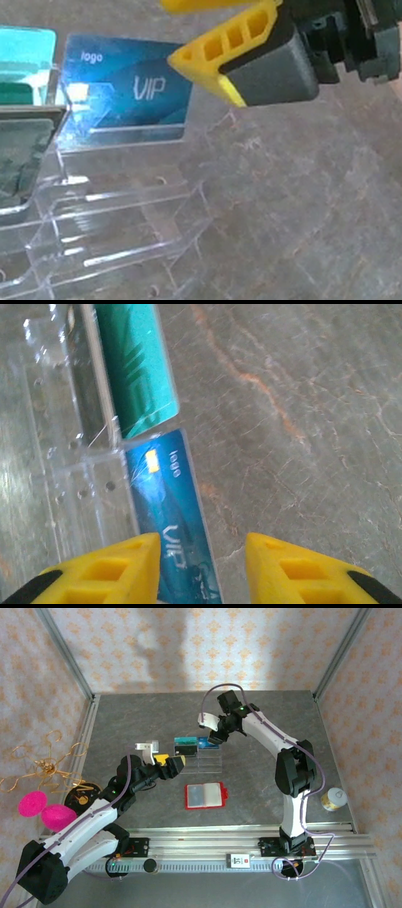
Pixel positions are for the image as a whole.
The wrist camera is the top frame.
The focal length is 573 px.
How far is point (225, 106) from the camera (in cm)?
49.9
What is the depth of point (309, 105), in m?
0.600
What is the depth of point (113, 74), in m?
0.276
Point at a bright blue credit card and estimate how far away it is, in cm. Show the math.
Position in the image: (125, 90)
Endpoints: (125, 38), (125, 144)
Span in pixels = 144 - 38 = 106 px
True span ≈ 5.6 cm
Depth = focal length * true span / span in pixels = 573 * 5.6 / 106 = 30.3 cm
